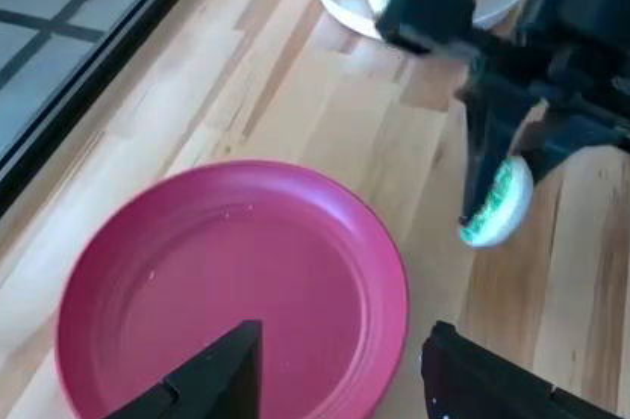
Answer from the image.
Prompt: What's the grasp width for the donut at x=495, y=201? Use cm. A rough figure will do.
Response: That'd be about 2 cm.

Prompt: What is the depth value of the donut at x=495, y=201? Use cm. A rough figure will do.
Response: Looks like 25 cm.

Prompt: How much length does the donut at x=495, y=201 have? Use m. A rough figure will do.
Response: Roughly 0.05 m.

